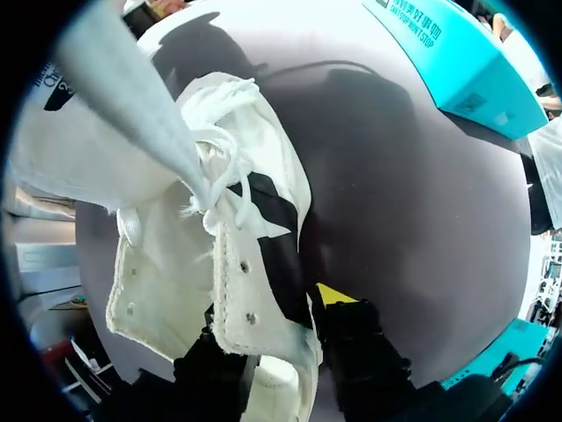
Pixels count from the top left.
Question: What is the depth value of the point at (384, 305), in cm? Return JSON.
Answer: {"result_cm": 13.7}

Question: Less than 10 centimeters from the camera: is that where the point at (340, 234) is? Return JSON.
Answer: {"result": false}

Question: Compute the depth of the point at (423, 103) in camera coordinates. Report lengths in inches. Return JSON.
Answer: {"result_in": 5.9}

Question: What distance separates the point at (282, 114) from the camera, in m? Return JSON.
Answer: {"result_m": 0.165}

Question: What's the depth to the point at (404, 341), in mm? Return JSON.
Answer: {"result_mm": 129}

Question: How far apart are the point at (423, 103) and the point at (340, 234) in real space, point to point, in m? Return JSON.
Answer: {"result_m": 0.199}

